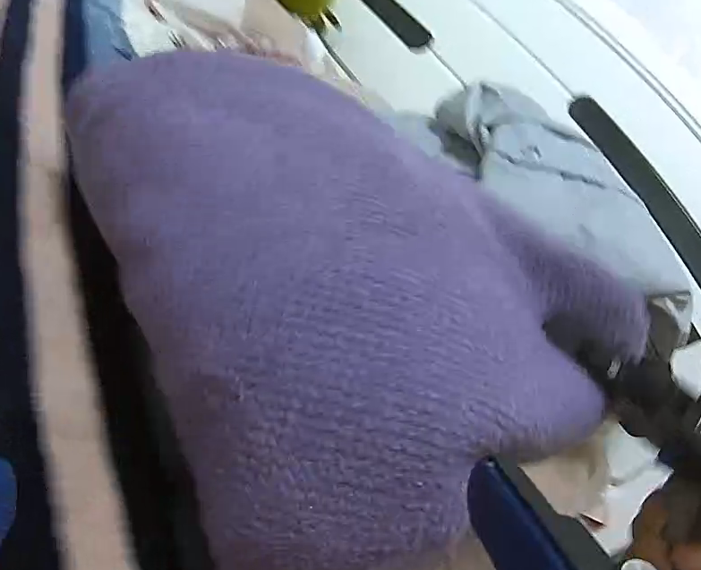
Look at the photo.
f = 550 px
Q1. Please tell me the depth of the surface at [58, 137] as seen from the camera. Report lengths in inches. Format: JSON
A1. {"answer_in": 12.7}

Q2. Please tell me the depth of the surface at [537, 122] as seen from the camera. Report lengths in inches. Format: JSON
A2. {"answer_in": 19.5}

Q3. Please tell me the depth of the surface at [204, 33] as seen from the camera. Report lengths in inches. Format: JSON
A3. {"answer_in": 28.0}

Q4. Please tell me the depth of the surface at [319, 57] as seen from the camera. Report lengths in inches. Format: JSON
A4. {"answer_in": 31.5}

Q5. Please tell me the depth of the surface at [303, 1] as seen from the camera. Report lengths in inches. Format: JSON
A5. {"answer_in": 36.1}

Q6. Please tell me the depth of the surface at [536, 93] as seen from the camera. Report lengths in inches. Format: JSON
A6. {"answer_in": 34.4}

